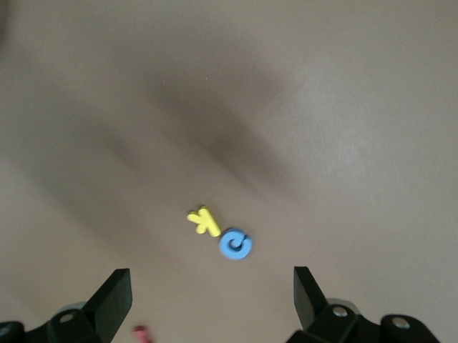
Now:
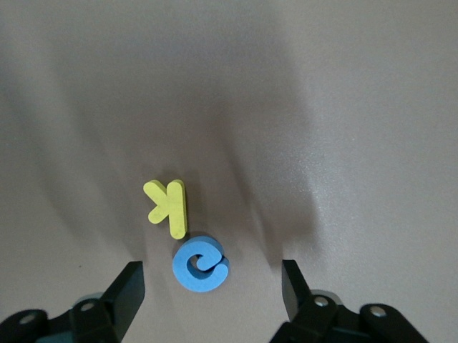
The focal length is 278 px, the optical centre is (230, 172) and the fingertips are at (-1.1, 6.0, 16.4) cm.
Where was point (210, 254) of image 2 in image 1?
[237, 237]
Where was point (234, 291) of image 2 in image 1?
[259, 252]
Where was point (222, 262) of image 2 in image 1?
[246, 239]
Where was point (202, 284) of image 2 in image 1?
[238, 254]
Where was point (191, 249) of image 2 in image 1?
[225, 238]
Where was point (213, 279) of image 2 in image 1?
[244, 250]
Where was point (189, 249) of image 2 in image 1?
[225, 238]
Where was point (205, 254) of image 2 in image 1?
[235, 238]
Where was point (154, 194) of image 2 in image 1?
[195, 218]
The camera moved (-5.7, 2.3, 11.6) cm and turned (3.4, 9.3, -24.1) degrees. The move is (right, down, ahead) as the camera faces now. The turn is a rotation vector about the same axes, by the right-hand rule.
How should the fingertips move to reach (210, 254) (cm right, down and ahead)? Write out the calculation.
Match in image 1: (237, 237)
Lens distortion: small
Corrected for the turn = (237, 237) rotated by (-3.4, -9.3, 24.1) degrees = (161, 243)
Disparity in x = 161 - 210 = -49 px
Pixels from centre = 161 - 230 = -69 px
Depth = (focal length · move right - pixels from centre · move ahead) / disparity = (278 · (-5.7) - (-69) · 11.6) / (-49) = (-1584.6 - (-800.4)) / (-49) = -784.2 / (-49) = 16.0 cm
Right of the camera = (x - centre x) · depth / focal length = (210 - 230) · 16.0 / 278 = -1.2 cm
Down from the camera = (y - centre y) · depth / focal length = (254 - 172) · 16.0 / 278 = 4.7 cm
From the fingertips = (right, down, depth) - fingertips = (-1.2, 4.7, 16.0) - (-1.1, 6.0, 16.4) = (-0.1, -1.3, -0.4) cm
Between the fingers? maybe
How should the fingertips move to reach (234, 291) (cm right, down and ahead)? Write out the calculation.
Match in image 1: (259, 252)
Lens distortion: small
Corrected for the turn = (259, 252) rotated by (-3.4, -9.3, 24.1) degrees = (176, 266)
Disparity in x = 176 - 234 = -58 px
Pixels from centre = 176 - 230 = -54 px
Depth = (focal length · move right - pixels from centre · move ahead) / disparity = (278 · (-5.7) - (-54) · 11.6) / (-58) = (-1584.6 - (-626.4)) / (-58) = -958.2 / (-58) = 16.5 cm
Right of the camera = (x - centre x) · depth / focal length = (234 - 230) · 16.5 / 278 = 0.2 cm
Down from the camera = (y - centre y) · depth / focal length = (291 - 172) · 16.5 / 278 = 7.1 cm
From the fingertips = (right, down, depth) - fingertips = (0.2, 7.1, 16.5) - (-1.1, 6.0, 16.4) = (1.3, 1.1, 0.1) cm
Between the fingers? maybe
